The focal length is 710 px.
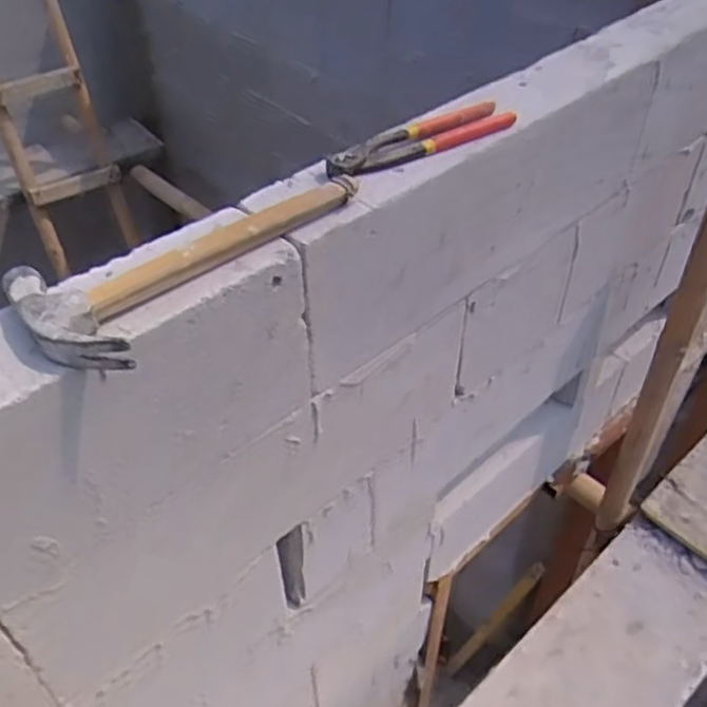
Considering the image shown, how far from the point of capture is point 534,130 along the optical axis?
802mm

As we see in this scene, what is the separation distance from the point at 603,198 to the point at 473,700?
103.8 centimetres

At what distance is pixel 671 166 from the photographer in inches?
47.14

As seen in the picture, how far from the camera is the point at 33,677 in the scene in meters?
0.67

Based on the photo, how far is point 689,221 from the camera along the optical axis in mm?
1401

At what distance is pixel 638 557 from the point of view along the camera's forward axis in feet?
5.76

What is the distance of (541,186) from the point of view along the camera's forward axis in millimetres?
874

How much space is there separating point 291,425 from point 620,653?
1.19m

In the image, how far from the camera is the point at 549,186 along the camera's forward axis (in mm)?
895

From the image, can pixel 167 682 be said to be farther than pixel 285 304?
Yes

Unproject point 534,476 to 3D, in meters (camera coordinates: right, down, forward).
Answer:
(0.390, 0.265, 1.540)

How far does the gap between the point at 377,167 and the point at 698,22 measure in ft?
1.97

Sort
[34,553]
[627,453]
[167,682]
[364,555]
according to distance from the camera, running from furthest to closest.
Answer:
[627,453], [364,555], [167,682], [34,553]

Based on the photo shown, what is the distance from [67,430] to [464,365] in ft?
1.96

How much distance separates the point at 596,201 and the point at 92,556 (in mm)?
805

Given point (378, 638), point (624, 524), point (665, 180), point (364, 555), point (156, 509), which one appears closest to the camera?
point (156, 509)

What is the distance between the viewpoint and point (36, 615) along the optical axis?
2.082 ft

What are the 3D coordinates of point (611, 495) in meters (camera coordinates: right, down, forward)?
(0.663, 0.365, 1.835)

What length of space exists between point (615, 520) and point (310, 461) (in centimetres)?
131.1

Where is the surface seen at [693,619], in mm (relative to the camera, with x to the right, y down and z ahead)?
(779, 610, 1636)

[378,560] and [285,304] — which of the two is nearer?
[285,304]

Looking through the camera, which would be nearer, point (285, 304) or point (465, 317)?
point (285, 304)

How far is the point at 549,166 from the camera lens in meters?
0.87
